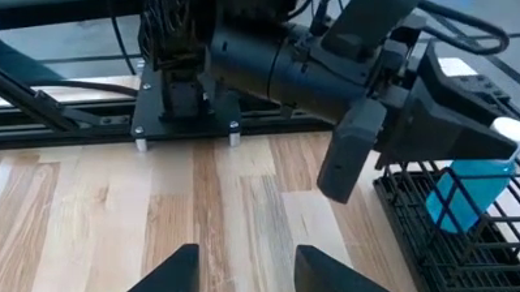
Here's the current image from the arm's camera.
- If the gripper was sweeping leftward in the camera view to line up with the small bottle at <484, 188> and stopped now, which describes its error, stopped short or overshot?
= overshot
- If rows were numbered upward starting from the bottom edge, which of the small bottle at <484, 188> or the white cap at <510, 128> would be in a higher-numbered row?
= the white cap
